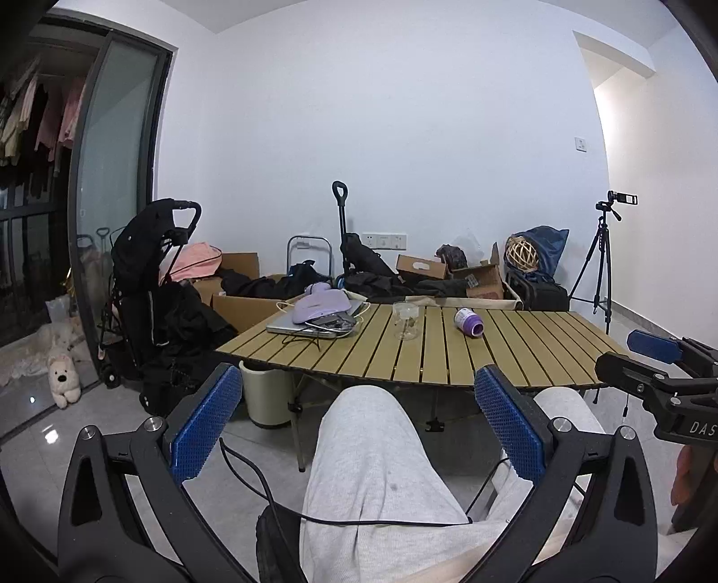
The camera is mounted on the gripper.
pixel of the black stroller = (148,287)
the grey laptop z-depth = 78.6 cm.
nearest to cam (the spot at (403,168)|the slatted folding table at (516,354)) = The slatted folding table at (516,354).
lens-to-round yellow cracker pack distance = Round yellow cracker pack not found.
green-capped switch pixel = No green-capped switch in view.
